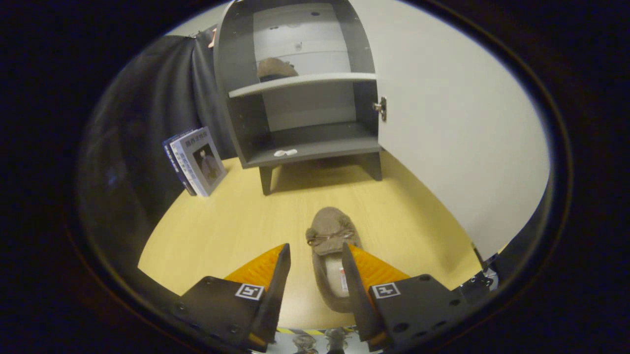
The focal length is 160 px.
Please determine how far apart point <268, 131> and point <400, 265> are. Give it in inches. It comes to 25.1 in.
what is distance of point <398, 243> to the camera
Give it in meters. Looks like 0.265 m.
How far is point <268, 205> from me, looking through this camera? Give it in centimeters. About 40.9 cm.
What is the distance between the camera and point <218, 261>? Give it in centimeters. 25.6 cm from the camera.
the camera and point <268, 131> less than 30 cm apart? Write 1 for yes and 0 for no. 0
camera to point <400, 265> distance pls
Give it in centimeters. Close to 22.4 cm.
